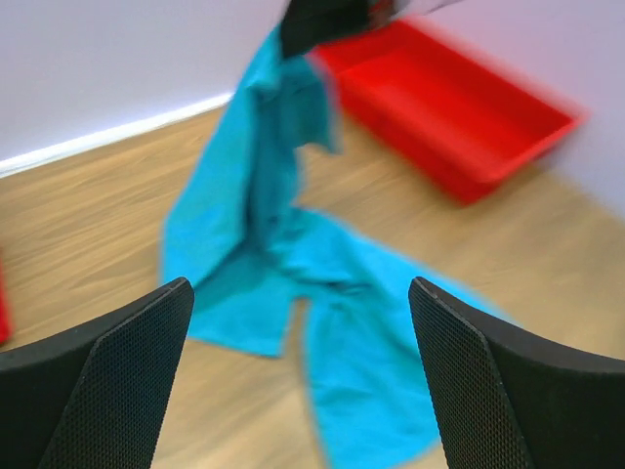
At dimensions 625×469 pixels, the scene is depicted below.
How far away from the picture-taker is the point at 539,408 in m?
0.064

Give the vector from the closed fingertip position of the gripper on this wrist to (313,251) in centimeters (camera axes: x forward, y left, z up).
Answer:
(36.1, -0.5, 0.2)

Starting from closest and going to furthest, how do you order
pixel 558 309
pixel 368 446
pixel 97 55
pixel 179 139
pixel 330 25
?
pixel 330 25, pixel 368 446, pixel 558 309, pixel 97 55, pixel 179 139

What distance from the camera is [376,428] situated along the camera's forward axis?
383mm

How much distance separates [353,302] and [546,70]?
0.555m

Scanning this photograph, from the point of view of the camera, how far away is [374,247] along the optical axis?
19.72 inches

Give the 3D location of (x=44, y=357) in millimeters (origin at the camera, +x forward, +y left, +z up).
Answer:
(75, 54, -23)

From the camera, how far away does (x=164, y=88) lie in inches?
24.74

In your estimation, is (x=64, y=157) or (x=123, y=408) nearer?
(x=123, y=408)

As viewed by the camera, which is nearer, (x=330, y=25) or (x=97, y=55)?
(x=330, y=25)

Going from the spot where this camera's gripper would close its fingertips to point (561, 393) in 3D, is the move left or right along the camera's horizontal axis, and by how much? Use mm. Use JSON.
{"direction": "right", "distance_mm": 44}

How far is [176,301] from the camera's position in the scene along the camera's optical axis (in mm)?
133

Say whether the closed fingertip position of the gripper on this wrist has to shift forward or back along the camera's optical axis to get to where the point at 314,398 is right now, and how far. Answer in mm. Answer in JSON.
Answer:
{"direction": "forward", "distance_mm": 247}

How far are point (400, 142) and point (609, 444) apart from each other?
0.620m

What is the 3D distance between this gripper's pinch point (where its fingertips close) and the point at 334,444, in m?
0.288

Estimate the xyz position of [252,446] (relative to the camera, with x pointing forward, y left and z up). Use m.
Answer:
(0.367, 0.061, -0.200)

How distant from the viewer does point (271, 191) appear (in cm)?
42.2

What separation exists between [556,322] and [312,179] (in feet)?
1.269

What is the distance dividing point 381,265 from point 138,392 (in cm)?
40.4

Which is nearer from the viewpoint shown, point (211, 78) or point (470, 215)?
point (470, 215)

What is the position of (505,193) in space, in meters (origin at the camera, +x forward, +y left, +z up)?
(0.621, -0.311, 0.074)

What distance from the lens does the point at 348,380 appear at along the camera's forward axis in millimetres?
410

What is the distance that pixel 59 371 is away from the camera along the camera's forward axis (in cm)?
7.3

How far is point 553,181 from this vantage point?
25.66 inches

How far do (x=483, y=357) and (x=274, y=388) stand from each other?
352mm

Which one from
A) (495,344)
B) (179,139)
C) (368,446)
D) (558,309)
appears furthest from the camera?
(179,139)

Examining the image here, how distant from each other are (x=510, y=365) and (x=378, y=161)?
58.8 centimetres
